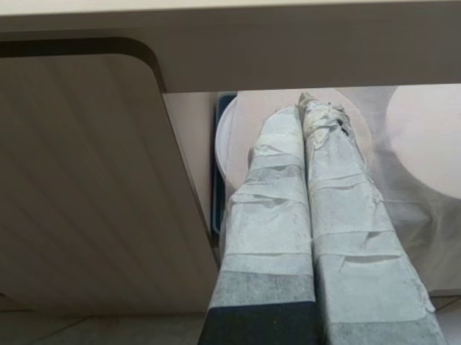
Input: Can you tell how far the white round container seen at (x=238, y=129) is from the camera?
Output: ~74.0 centimetres
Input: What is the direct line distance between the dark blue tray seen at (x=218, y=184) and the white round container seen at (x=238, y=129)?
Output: ~9.2 centimetres
